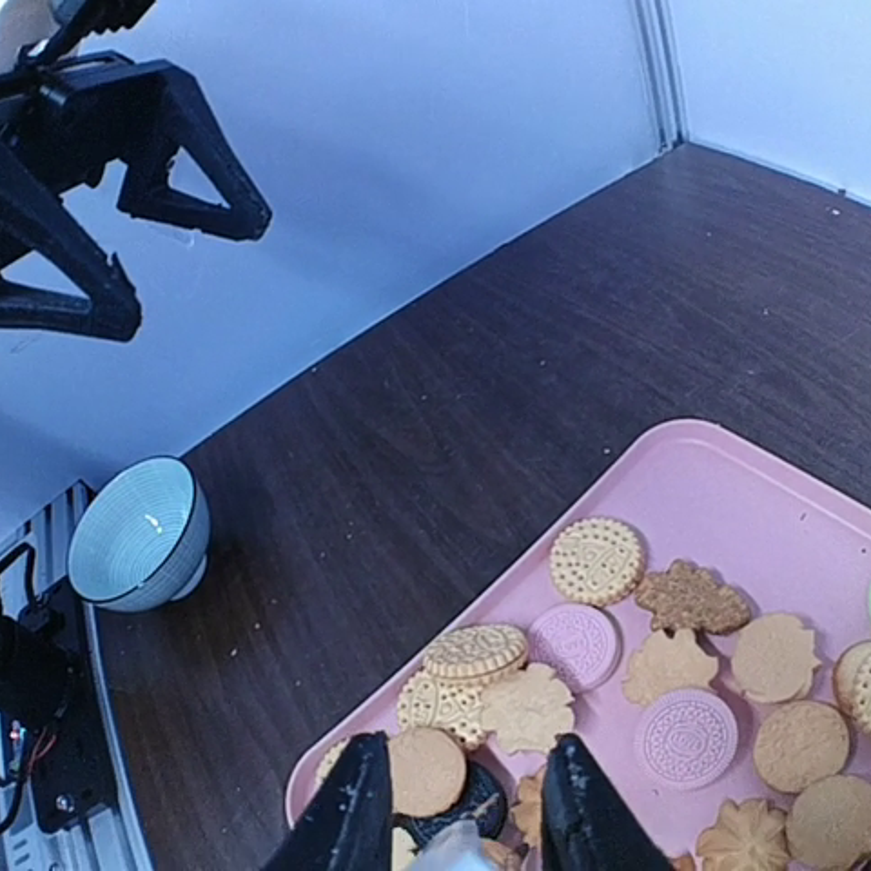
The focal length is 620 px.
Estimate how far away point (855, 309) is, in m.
0.363
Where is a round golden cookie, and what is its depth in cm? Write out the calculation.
Position in the image: (596, 554)
Edge pixels: (550, 561), (645, 561)
Apparent size = 645 - 550 = 95 px
Physical size ≈ 4.7 cm
Distance from the camera = focal length × physical size / apparent size = 620 × 4.7 / 95 = 30.7 cm
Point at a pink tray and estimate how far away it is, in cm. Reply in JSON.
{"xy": [708, 498], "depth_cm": 30.9}
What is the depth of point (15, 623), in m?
0.313
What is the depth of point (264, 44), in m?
0.390
